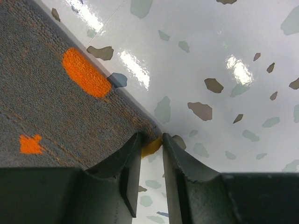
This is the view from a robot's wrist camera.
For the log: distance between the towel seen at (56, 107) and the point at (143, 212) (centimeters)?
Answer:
Around 14.5 cm.
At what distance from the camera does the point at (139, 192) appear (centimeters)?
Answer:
Around 19.0 cm.
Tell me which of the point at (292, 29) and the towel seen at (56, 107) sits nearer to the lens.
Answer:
The point at (292, 29).
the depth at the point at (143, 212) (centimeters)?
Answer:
Around 20.4 cm.
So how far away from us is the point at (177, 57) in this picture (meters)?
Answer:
Around 0.120 m.
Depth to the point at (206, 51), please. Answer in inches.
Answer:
Around 4.5 in.
